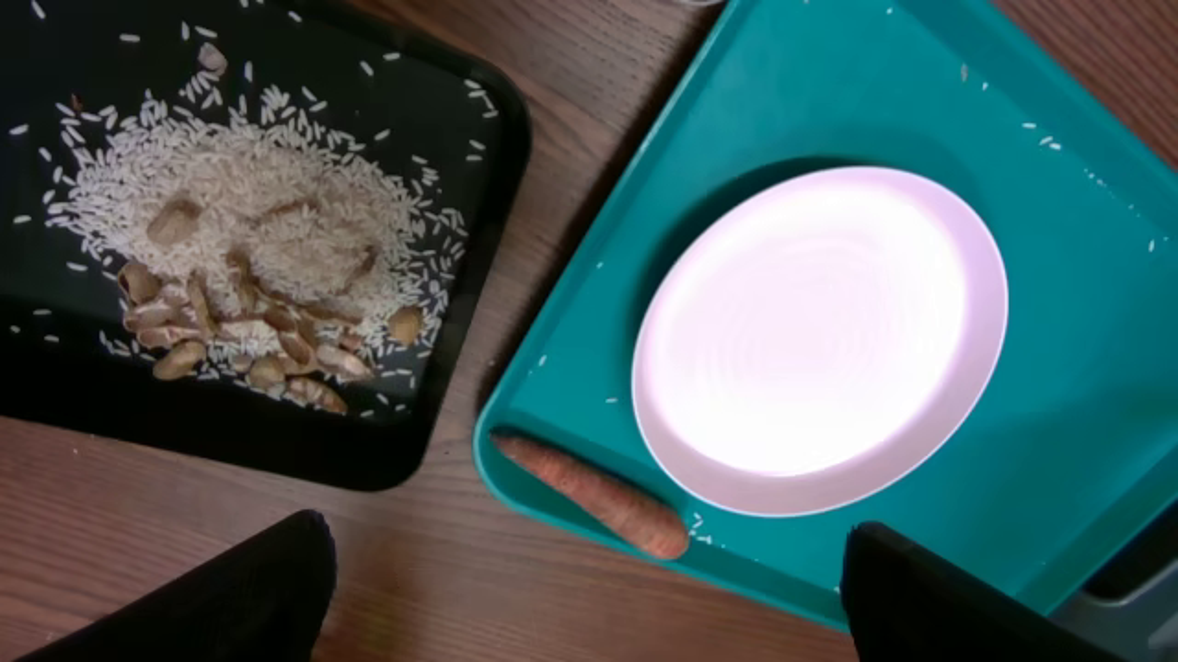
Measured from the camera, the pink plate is 30 cm away.
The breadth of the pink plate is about 19 cm.
